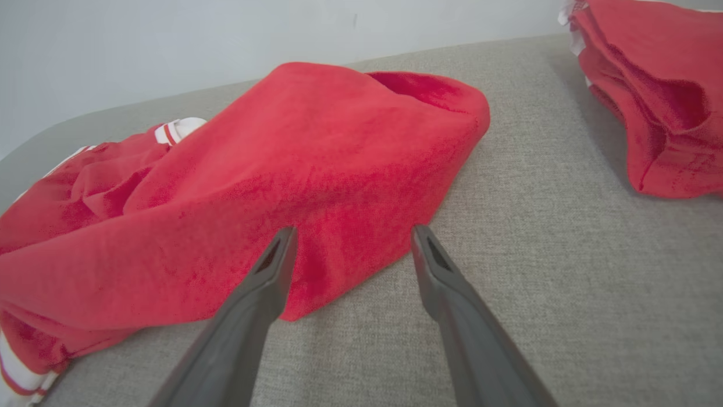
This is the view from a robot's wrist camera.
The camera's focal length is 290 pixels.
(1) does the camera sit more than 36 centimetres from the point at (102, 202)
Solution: No.
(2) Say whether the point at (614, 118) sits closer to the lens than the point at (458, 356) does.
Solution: No.
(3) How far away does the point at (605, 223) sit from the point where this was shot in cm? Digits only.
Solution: 12.9
